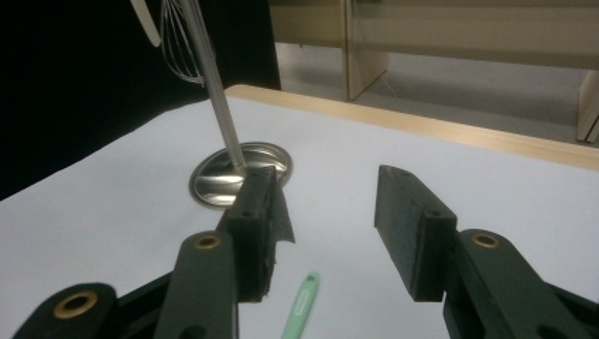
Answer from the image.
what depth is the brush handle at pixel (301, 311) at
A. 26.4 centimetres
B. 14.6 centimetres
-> A
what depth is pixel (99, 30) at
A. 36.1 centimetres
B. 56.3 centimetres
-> B
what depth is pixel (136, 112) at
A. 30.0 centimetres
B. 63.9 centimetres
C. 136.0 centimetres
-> B
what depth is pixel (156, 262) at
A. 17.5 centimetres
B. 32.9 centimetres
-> B
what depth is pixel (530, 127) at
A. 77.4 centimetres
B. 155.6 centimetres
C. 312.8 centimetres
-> B
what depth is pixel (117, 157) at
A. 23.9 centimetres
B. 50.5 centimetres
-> B
